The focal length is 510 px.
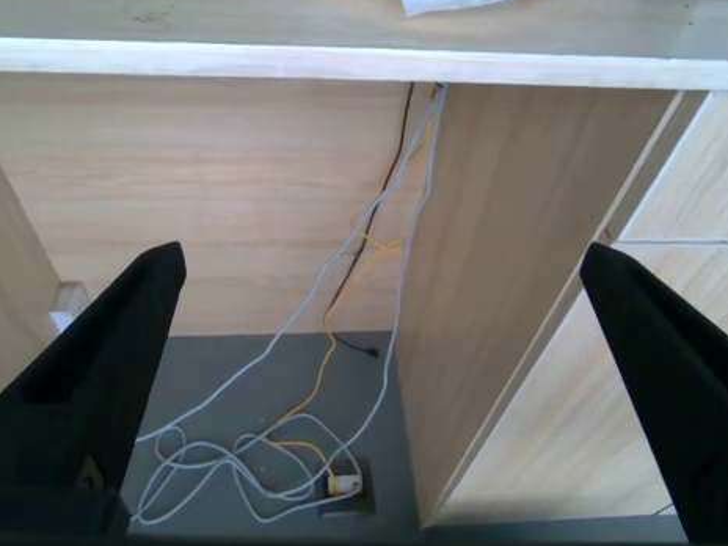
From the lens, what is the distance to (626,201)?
379 mm

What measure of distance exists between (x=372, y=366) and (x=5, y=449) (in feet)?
3.841

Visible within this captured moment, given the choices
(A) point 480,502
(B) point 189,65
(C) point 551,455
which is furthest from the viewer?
(A) point 480,502

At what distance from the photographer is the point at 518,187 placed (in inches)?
22.66

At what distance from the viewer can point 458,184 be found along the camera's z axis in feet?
2.536

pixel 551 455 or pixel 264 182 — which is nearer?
pixel 551 455

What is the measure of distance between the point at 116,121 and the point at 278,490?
2.470 ft

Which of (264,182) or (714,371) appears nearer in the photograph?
(714,371)

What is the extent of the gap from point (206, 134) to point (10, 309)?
1.514 ft

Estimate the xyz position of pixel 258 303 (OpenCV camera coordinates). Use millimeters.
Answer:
(-238, 71, 1183)

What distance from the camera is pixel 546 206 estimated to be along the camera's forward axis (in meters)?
0.509

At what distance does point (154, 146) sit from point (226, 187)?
13.9 cm

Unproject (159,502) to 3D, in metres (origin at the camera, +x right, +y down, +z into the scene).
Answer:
(-0.405, 0.458, 1.020)

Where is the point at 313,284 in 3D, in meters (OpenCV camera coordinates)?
(-0.110, 0.028, 1.151)

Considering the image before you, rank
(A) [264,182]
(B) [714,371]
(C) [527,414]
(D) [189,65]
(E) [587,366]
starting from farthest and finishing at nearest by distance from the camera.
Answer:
1. (A) [264,182]
2. (C) [527,414]
3. (E) [587,366]
4. (D) [189,65]
5. (B) [714,371]

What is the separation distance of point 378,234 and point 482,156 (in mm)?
391

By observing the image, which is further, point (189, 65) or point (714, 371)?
point (189, 65)

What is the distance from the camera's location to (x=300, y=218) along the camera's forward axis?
39.73 inches

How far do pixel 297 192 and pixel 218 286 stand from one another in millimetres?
314

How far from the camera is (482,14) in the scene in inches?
12.13

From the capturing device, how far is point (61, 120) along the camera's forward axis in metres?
0.820

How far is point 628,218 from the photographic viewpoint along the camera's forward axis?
0.382 meters

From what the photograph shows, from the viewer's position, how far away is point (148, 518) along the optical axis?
1.002 metres
